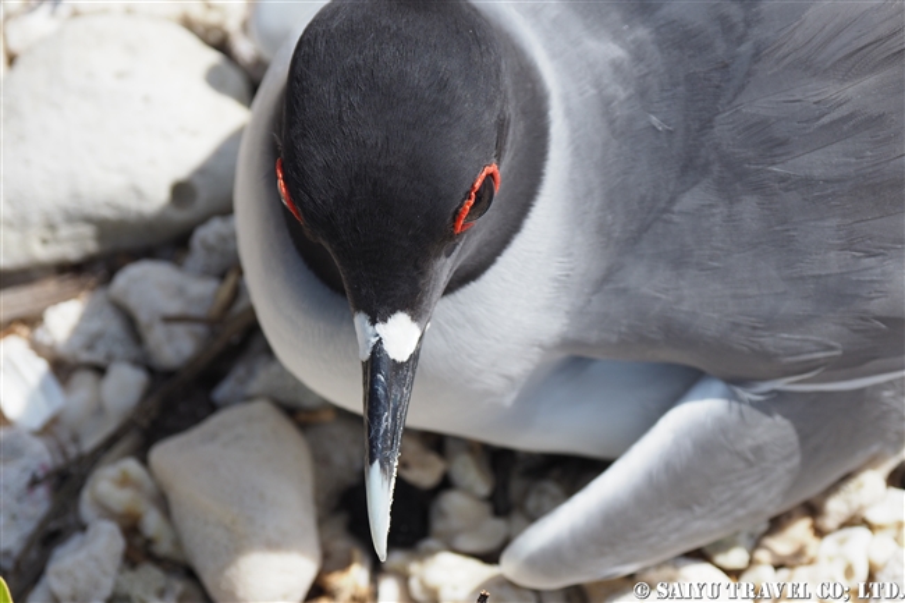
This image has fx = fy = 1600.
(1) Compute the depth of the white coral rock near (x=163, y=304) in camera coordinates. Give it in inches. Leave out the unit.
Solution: 14.5
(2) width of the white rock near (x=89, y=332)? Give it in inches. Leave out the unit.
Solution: 0.9
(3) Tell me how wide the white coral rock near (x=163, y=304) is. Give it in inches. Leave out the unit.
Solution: 1.0
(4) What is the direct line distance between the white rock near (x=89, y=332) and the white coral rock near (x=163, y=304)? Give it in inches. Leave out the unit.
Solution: 0.8
